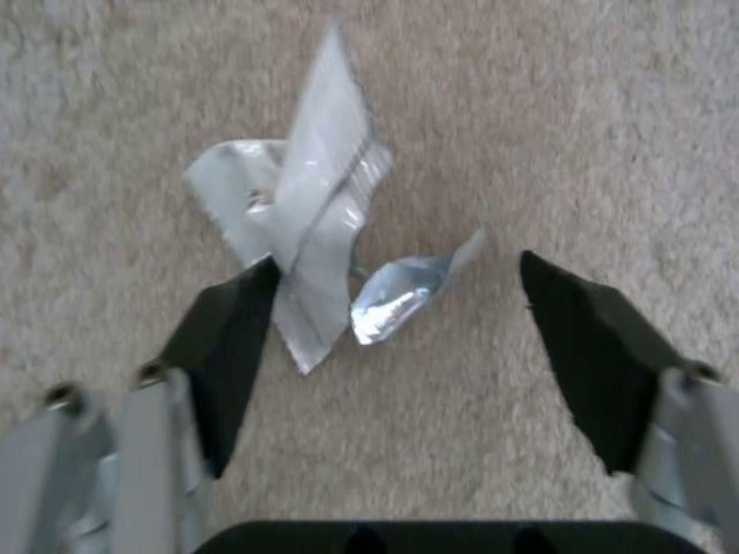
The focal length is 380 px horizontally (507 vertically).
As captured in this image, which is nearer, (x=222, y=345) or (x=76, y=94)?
(x=222, y=345)

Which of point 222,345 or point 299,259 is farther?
point 299,259

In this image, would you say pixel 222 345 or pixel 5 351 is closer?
pixel 222 345

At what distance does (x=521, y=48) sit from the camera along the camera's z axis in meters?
0.126

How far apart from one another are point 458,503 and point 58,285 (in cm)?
16.1

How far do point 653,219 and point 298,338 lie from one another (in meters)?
0.133

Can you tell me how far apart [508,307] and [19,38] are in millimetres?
179

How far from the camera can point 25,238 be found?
0.130 m

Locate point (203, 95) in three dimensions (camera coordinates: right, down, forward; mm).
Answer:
(-56, -45, 125)

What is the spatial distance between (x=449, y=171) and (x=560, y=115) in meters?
0.041

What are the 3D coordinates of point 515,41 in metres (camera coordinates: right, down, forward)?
(0.049, -0.059, 0.126)

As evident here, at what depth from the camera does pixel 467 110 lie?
0.420ft

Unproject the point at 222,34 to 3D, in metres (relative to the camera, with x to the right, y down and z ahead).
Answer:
(-0.049, -0.059, 0.123)

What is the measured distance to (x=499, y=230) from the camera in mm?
133

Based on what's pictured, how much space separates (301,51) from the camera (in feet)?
0.406

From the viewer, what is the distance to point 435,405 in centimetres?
14.1

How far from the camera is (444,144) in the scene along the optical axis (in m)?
0.129

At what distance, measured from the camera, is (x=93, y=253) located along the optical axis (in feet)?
0.429

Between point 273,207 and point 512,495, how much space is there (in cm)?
12.4

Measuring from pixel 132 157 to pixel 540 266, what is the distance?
0.457 ft

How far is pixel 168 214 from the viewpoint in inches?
5.10
